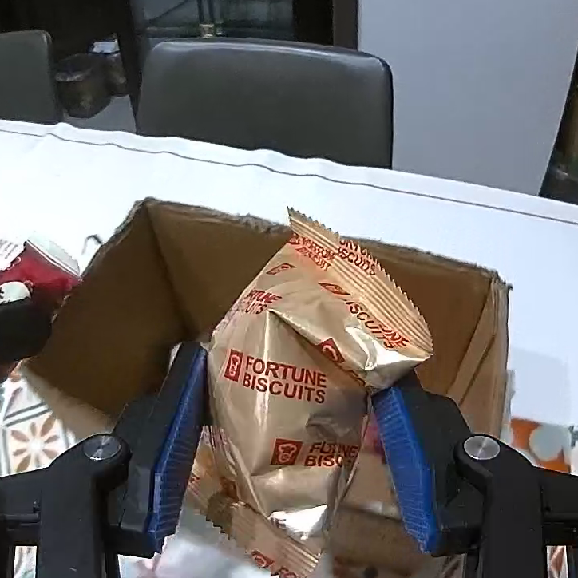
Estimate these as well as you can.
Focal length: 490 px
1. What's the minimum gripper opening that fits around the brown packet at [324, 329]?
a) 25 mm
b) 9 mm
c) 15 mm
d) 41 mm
d)
